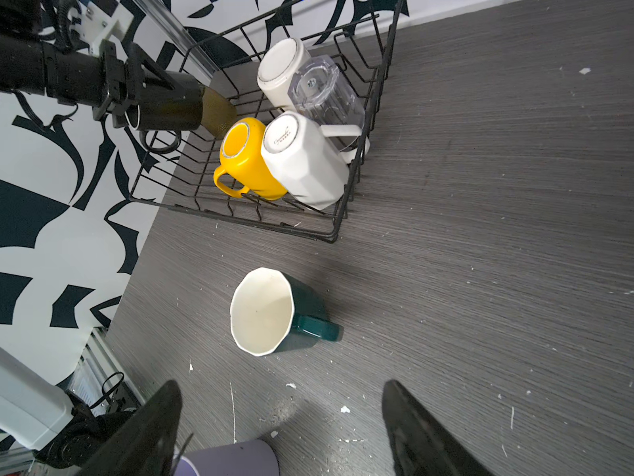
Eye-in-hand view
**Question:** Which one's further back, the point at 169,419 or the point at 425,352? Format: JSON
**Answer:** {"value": "point at 425,352"}

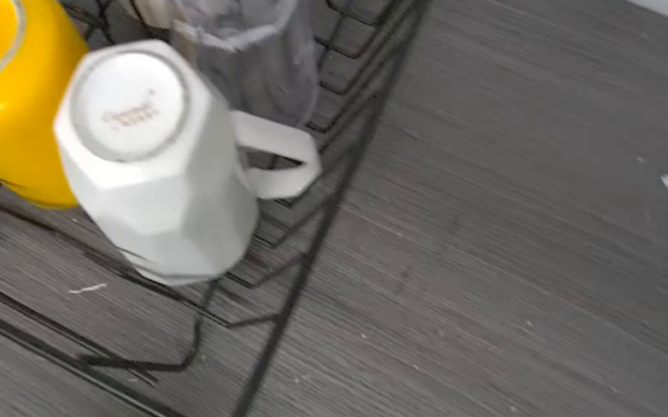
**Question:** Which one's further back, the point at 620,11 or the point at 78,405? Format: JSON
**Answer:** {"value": "point at 620,11"}

